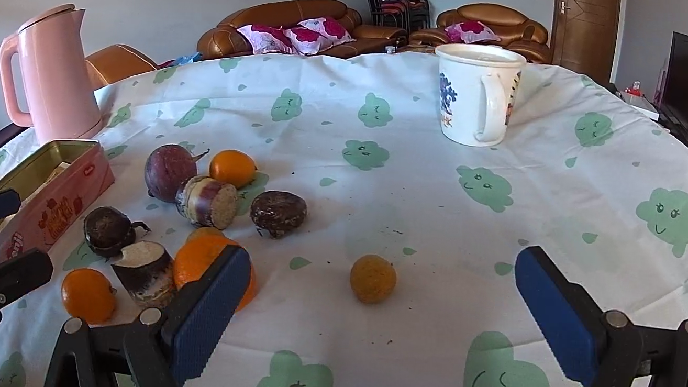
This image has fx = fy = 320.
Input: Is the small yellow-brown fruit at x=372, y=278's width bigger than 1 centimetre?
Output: Yes.
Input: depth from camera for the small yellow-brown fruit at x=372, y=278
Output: The small yellow-brown fruit at x=372, y=278 sits about 6.4 inches away.
